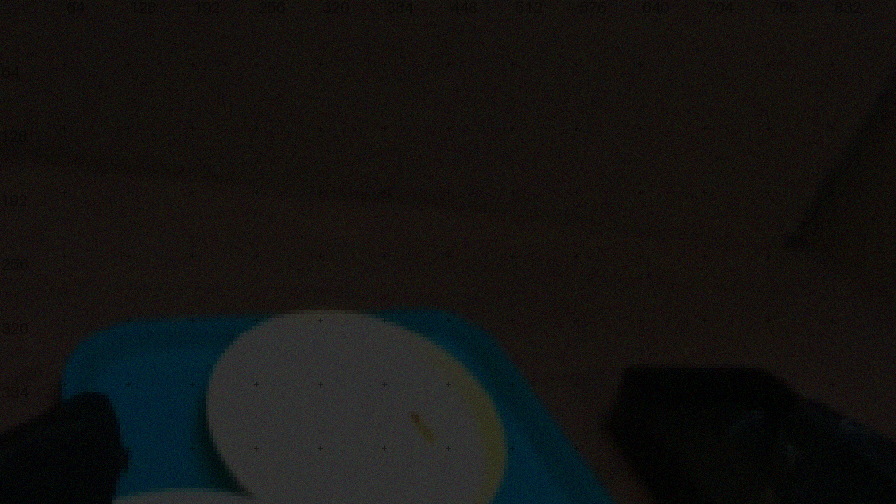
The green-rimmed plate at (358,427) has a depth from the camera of 43 cm.
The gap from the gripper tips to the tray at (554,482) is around 39 cm.
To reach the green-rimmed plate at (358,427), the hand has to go left.
